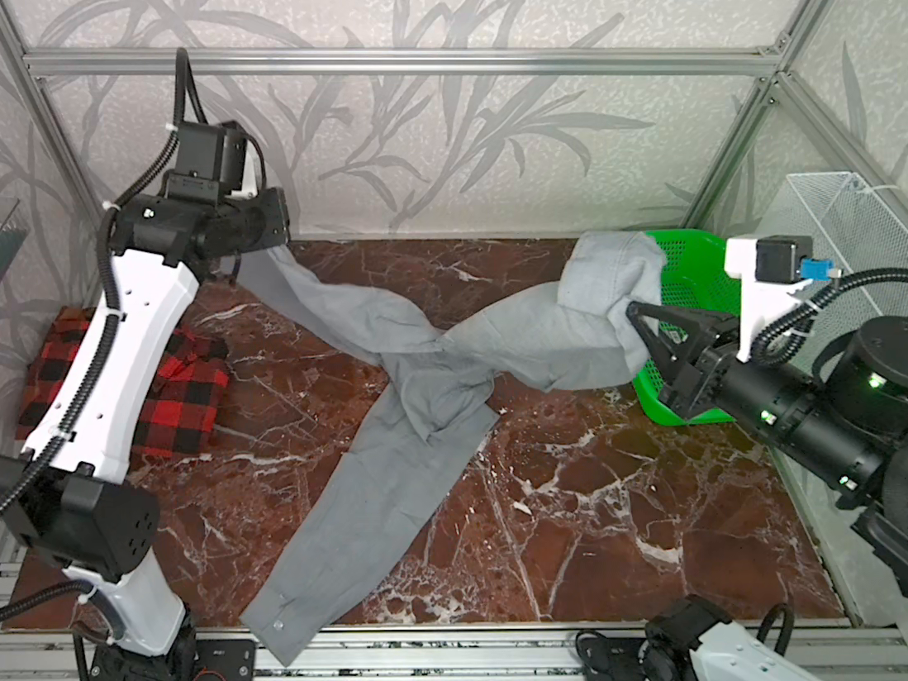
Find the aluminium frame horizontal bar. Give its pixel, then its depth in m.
(35, 59), 0.964 m
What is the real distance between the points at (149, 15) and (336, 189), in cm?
44.8
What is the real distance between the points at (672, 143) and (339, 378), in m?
0.751
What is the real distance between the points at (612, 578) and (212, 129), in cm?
77.4
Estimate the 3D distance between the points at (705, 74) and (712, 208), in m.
0.286
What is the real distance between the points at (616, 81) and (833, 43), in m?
0.296
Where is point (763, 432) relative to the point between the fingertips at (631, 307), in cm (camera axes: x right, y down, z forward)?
5.3, 9.0, -10.1
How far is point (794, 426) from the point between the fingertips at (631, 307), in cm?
15.8
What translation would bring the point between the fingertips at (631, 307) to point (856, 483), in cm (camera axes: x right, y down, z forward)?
8.5, 11.3, -14.7
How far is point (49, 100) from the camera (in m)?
1.022
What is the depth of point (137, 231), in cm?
51.8
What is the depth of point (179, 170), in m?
0.571
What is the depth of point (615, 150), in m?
1.147
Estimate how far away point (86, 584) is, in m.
0.521
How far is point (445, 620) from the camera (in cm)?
79.9
